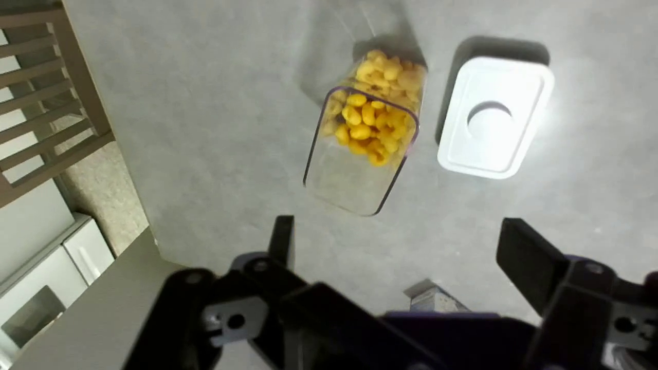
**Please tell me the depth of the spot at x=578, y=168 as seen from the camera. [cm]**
Depth: 51.8 centimetres.

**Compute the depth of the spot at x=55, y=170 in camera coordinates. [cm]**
The spot at x=55, y=170 sits about 102.1 centimetres away.

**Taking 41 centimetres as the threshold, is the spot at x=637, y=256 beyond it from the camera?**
Yep.

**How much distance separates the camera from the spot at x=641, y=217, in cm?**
53.2 centimetres or so.

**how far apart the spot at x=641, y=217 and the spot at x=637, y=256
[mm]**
About 79 millimetres, straight-line.

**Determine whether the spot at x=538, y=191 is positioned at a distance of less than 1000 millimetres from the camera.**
Yep.

